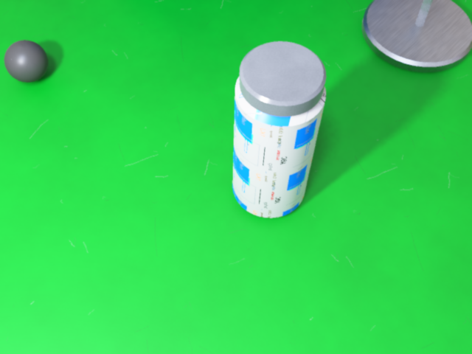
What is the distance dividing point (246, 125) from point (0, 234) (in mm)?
232

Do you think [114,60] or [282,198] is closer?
[282,198]

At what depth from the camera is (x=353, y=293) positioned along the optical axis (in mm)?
465

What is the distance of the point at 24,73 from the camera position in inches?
21.72

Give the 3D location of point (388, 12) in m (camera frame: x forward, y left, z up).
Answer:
(0.621, -0.159, 0.172)

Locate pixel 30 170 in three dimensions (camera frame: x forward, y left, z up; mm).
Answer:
(522, 181, 6)

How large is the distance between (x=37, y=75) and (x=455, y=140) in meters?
0.395

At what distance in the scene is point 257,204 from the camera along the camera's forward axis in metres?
0.480

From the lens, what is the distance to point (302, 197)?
49.6 centimetres

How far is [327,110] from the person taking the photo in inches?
22.27

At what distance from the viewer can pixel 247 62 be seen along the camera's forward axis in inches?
15.50

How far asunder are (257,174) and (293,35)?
0.761 ft

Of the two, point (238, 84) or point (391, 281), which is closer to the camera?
point (238, 84)

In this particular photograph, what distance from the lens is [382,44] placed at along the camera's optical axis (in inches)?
23.43

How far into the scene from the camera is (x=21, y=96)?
56.8 centimetres

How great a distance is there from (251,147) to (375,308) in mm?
161

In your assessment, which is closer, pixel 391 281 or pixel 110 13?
pixel 391 281

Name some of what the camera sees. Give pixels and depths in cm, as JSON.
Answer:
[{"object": "ball", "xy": [26, 61], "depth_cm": 54.7}]
